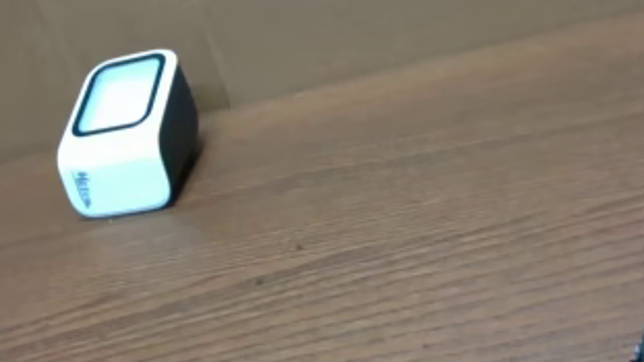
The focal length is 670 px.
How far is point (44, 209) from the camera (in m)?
0.580
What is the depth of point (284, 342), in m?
0.359
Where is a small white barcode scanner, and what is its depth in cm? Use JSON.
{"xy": [133, 127], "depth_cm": 51.6}
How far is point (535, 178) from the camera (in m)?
0.420
